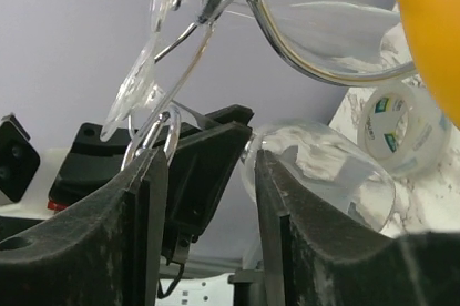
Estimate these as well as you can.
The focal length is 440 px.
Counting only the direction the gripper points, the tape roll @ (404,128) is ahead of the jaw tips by 21.0 cm.
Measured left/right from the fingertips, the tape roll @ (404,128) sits 20.6 cm right.
